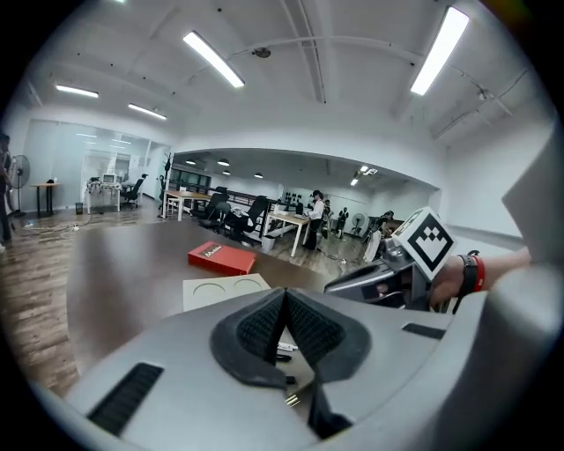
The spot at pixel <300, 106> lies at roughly seven feet from the camera.
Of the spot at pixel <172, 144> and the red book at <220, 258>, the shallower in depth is the red book at <220, 258>.
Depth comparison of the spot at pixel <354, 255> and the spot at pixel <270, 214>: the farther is the spot at pixel <354, 255>.
